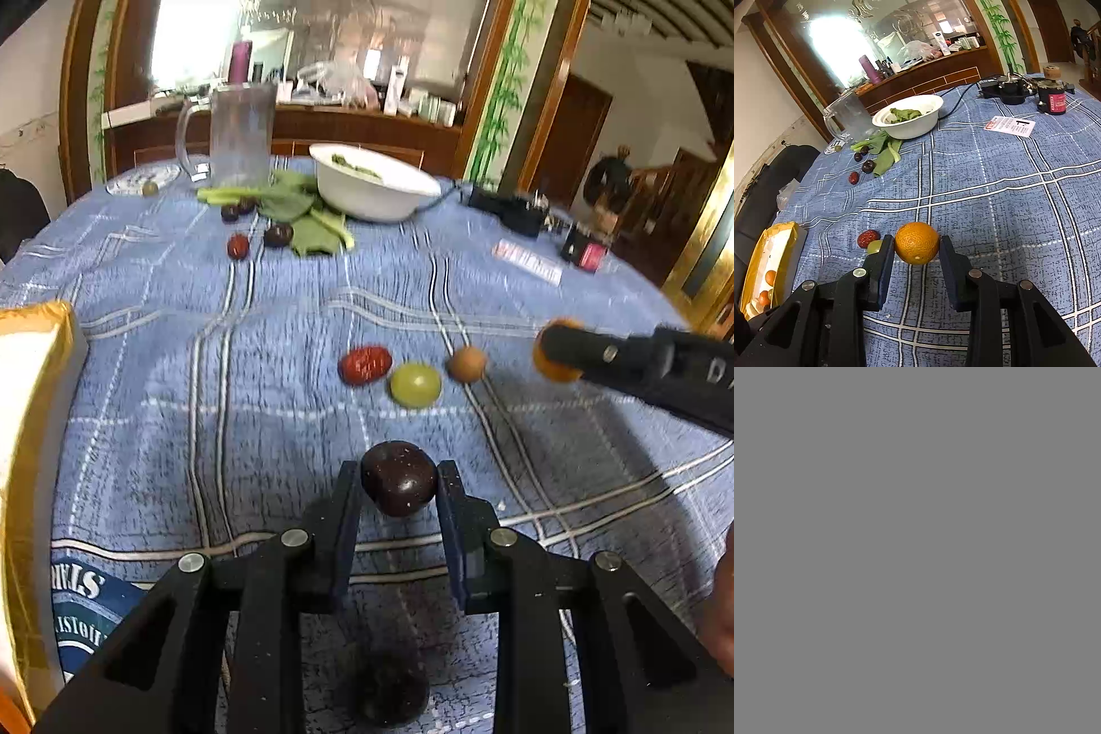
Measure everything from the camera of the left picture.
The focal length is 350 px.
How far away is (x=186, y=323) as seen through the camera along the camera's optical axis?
19.0 centimetres

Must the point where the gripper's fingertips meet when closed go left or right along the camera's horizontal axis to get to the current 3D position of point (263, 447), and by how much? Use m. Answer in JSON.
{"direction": "left", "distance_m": 0.058}

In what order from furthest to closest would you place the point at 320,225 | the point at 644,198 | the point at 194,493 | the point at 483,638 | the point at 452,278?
the point at 644,198
the point at 320,225
the point at 452,278
the point at 194,493
the point at 483,638

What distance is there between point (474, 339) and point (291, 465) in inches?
5.99

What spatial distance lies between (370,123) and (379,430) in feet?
3.282

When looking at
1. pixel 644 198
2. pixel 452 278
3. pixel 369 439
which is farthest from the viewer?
pixel 644 198

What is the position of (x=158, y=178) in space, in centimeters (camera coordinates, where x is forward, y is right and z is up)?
(39.9, -32.2, 28.6)

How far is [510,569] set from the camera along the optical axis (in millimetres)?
61

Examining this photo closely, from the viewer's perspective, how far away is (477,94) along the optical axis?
783 mm

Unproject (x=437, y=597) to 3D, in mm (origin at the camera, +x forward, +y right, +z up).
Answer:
(111, 25, -90)

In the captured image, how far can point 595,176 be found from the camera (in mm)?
2401

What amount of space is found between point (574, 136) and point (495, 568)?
16.716 ft

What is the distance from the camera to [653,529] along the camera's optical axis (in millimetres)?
131

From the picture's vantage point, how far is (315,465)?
0.481ft

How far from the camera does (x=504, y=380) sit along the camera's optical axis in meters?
0.207

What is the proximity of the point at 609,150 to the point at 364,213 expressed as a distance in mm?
5204

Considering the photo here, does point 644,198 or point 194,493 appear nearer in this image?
point 194,493

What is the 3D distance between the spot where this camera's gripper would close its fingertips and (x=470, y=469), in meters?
0.049

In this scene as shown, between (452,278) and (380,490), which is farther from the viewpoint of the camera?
(452,278)

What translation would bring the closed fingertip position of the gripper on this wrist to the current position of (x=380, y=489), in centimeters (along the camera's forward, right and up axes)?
(-2.0, -0.8, 0.0)

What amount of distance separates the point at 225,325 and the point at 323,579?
0.502 feet

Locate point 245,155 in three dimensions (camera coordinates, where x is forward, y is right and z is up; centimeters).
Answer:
(33.9, -14.8, 24.9)

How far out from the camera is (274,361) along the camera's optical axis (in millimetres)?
172

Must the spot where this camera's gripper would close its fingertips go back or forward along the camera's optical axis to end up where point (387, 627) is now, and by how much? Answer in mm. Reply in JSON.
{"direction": "back", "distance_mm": 30}

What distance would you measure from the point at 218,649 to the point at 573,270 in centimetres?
47.6

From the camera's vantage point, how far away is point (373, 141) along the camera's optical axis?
879 millimetres

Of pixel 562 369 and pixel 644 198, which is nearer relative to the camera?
pixel 562 369
